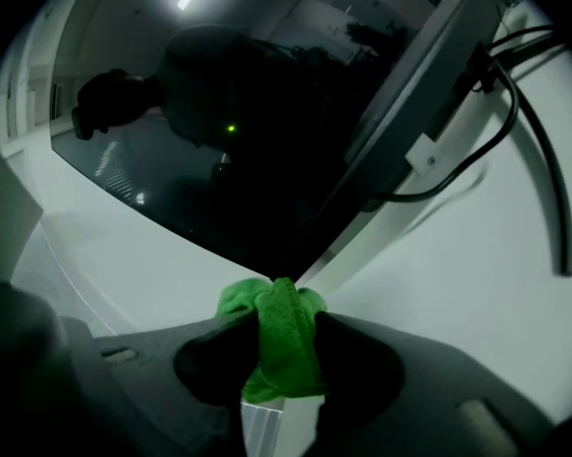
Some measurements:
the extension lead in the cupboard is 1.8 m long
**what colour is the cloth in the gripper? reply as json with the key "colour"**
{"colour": "green"}

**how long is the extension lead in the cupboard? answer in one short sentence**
the extension lead is 1.8 m long.

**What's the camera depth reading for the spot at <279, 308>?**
About 3 inches.

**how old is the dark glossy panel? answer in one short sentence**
i can't tell how old the panel is from a photo.

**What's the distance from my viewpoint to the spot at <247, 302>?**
Roughly 4 inches.

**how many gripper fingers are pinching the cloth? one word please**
two

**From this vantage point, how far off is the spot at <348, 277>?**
The depth is 9 inches.

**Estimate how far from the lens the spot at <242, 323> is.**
3 inches, roughly.

